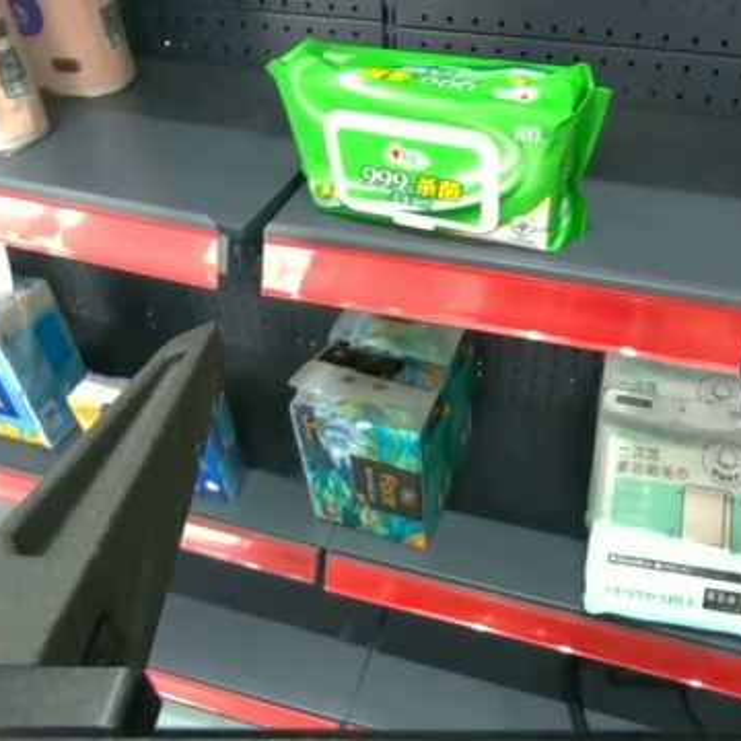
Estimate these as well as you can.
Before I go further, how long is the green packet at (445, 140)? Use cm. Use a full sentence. At its longest, the green packet at (445, 140) measures roughly 18.2 cm.
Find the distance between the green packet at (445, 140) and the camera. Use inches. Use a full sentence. The distance from the camera to the green packet at (445, 140) is 15.3 in.
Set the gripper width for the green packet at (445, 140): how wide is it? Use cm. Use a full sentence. To grasp the green packet at (445, 140), the gripper must open about 10.4 cm.
